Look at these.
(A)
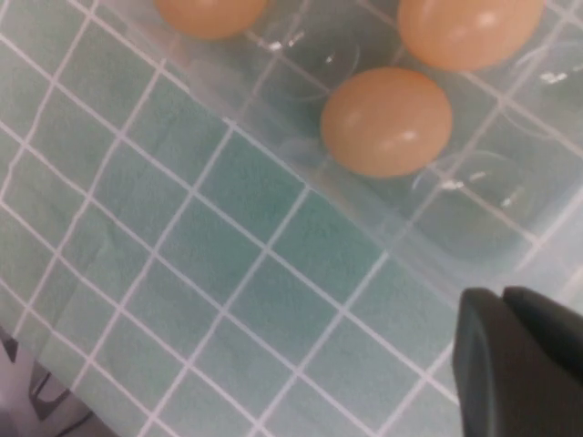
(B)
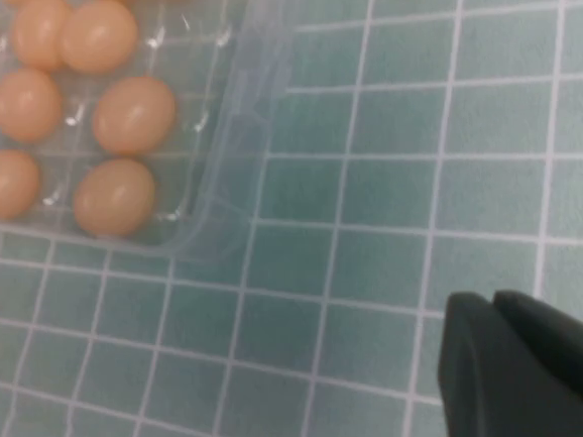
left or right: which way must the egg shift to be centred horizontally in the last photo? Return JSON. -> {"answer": "right"}
